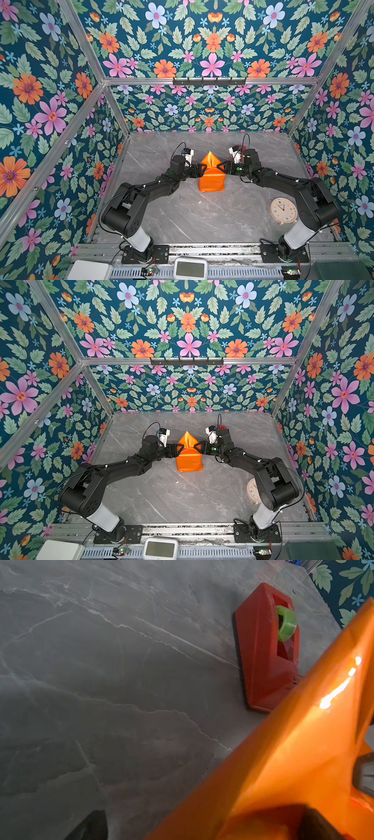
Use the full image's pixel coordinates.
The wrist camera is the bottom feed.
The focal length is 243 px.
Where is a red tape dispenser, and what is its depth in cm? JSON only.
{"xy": [266, 650], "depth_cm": 29.3}
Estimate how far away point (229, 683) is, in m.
0.305
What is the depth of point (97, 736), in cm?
19.6
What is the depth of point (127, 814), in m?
0.184
